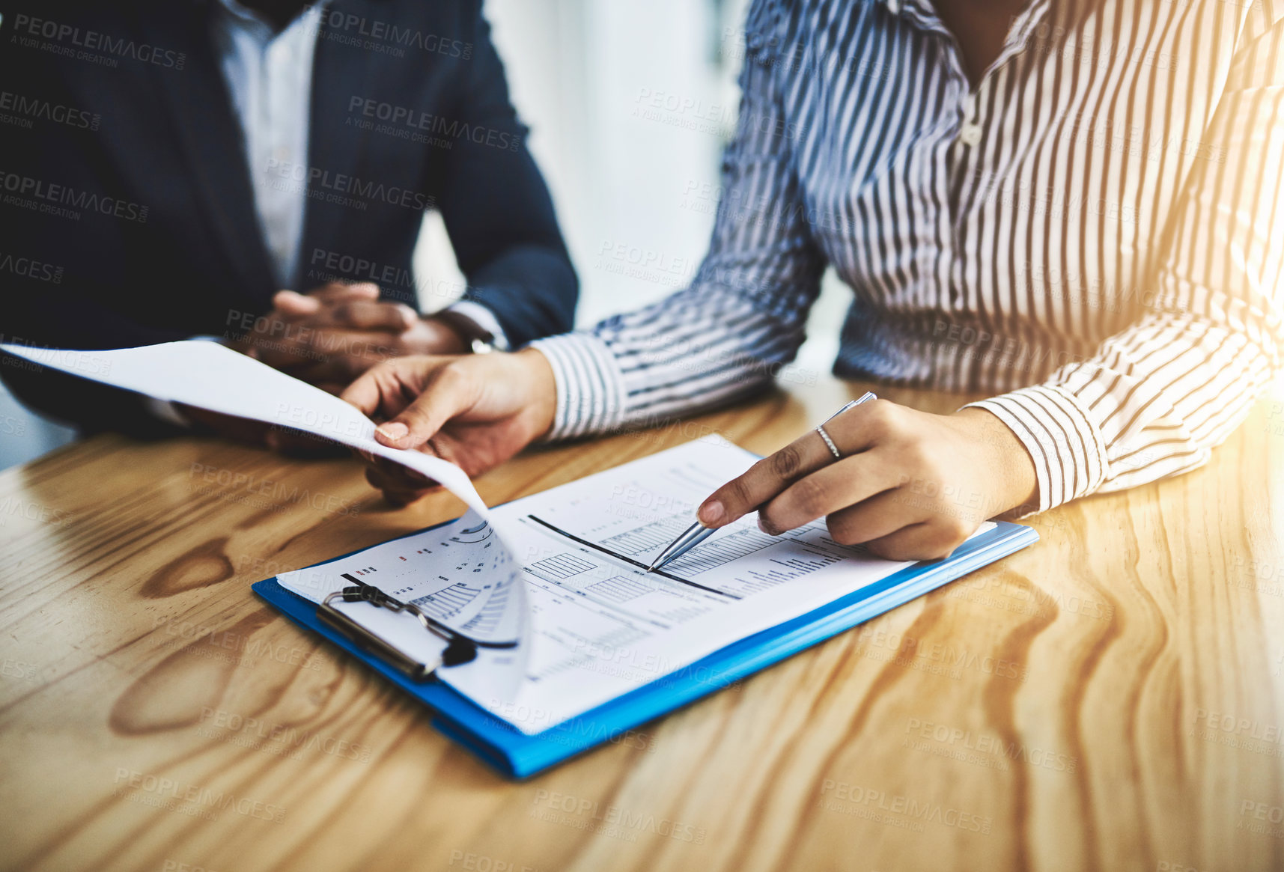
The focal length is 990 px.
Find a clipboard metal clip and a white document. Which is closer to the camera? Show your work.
Clipboard metal clip: at (387, 647), depth ≈ 45.0 cm
White document: at (612, 582), depth ≈ 50.8 cm
Depths: 45.0 < 50.8
Answer: clipboard metal clip
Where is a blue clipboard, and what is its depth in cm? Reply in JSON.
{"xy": [677, 682], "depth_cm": 43.0}
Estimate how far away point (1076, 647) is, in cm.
46.5
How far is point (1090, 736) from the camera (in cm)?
41.0
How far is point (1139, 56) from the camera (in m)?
0.717
